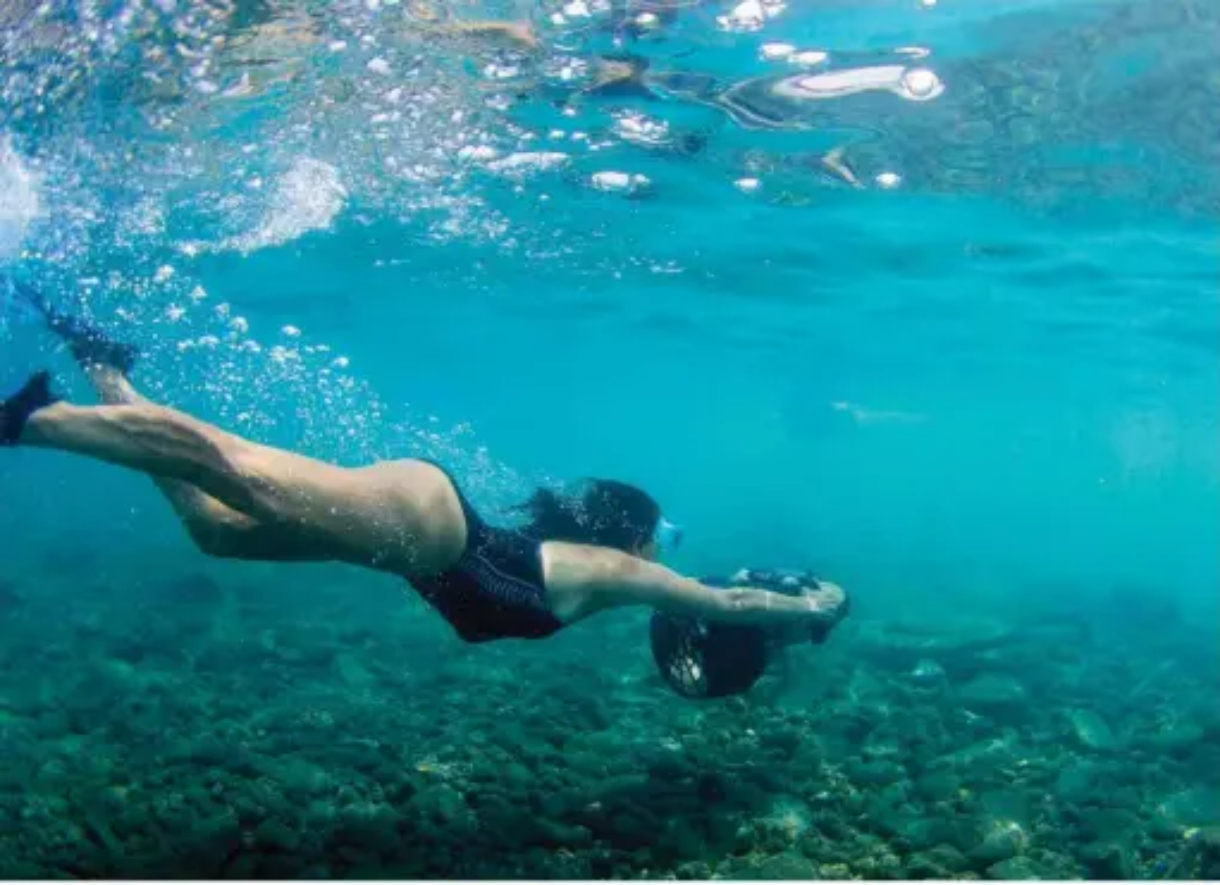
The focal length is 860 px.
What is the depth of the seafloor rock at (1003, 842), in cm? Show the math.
Endpoints: (969, 853), (1029, 836)
Real size ≈ 39.6 cm
Size in the image = √((1029 - 969)² + (853 - 836)²) = 62 px
Distance = focal length × real size / size in the image = 860 × 39.6 / 62 = 549.3 cm
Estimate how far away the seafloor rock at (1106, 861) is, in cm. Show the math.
Endpoints: (1083, 862), (1138, 861)
Real size ≈ 34.2 cm
Size in the image = √((1138 - 1083)² + (862 - 861)²) = 55 px
Distance = focal length × real size / size in the image = 860 × 34.2 / 55 = 534.8 cm
